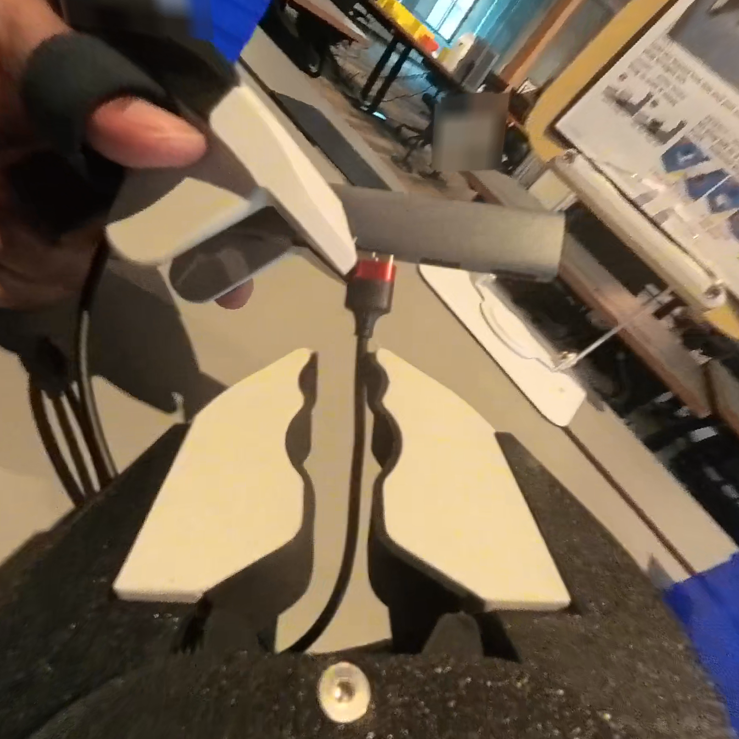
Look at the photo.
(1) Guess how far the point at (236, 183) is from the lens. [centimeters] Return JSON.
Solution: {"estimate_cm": 12.5}
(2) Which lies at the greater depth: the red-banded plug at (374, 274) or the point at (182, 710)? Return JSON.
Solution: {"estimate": "red-banded plug at (374, 274)"}
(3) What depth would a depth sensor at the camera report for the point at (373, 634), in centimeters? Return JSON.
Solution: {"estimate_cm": 18.5}
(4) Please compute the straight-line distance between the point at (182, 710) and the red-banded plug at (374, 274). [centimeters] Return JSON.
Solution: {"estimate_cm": 11.7}
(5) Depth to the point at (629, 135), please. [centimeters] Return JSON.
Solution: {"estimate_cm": 46.7}
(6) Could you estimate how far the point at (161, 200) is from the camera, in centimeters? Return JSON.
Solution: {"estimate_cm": 12.6}
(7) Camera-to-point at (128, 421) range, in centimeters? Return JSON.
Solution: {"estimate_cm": 17.7}
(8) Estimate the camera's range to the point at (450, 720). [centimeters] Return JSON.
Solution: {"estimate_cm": 4.6}
